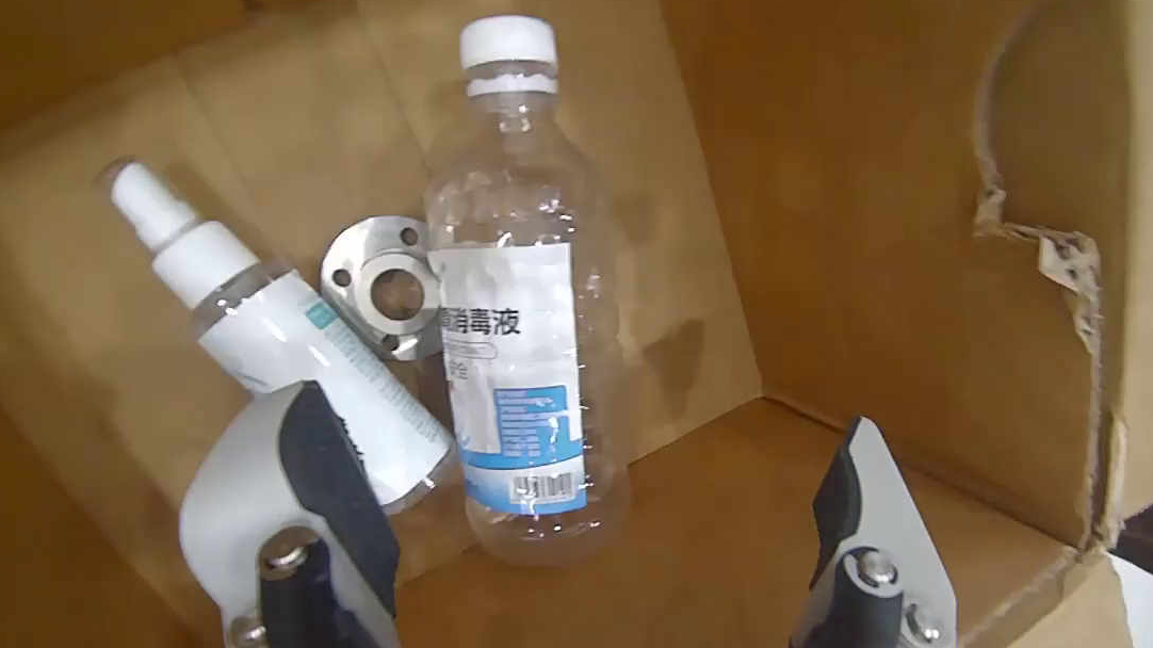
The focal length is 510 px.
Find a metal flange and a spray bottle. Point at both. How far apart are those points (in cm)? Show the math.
Metal flange: pixel (385, 285), depth ~ 20.0 cm
Spray bottle: pixel (282, 329), depth ~ 16.9 cm
Offset in the image plane ~ 3.1 cm
Depth offset = 20.0 - 16.9 = 3.1 cm
Total distance = sqrt(offset in the image plane**2 + depth offset**2) = sqrt(3.1**2 + 3.1**2) = 4.4 cm
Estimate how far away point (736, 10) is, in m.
0.174
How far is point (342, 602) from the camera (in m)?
0.078
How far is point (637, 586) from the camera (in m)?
0.197
